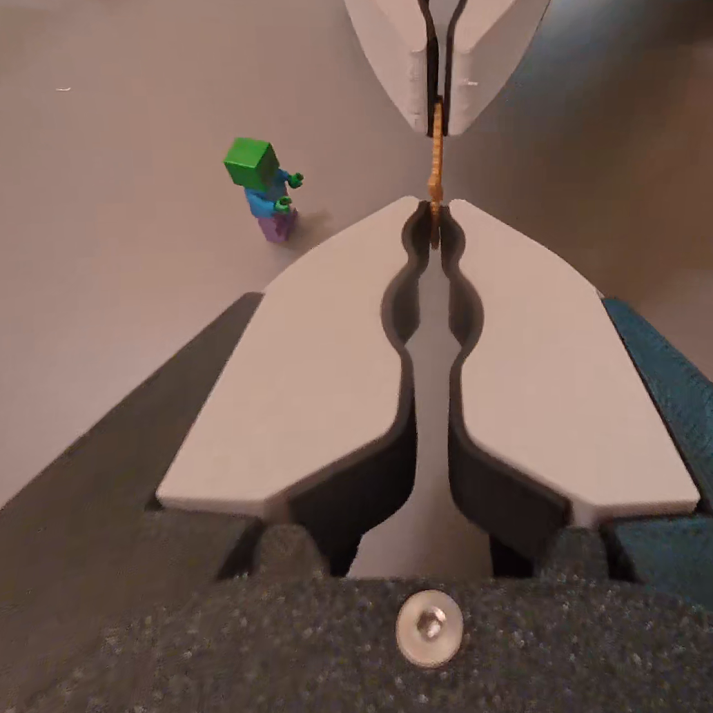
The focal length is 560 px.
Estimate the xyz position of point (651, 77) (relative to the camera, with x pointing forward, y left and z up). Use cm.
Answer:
(22.0, -13.7, 12.8)

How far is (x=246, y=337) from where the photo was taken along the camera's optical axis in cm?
9.0

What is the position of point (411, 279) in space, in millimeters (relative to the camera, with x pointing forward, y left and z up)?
(98, -10, 14)

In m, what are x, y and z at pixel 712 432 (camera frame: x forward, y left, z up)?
(0.069, -0.046, -0.010)

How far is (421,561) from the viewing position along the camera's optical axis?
0.554ft

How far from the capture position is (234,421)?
0.078 meters

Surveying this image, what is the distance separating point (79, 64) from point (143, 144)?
2.78 inches

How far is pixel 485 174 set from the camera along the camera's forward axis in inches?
8.40

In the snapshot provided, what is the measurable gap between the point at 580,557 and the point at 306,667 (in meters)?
0.028

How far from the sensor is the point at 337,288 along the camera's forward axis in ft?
0.318

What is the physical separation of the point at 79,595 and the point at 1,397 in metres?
0.168

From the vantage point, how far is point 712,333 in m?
0.176

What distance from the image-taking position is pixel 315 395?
0.263 feet

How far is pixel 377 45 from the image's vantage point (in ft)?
0.388

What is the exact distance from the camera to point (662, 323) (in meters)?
0.180
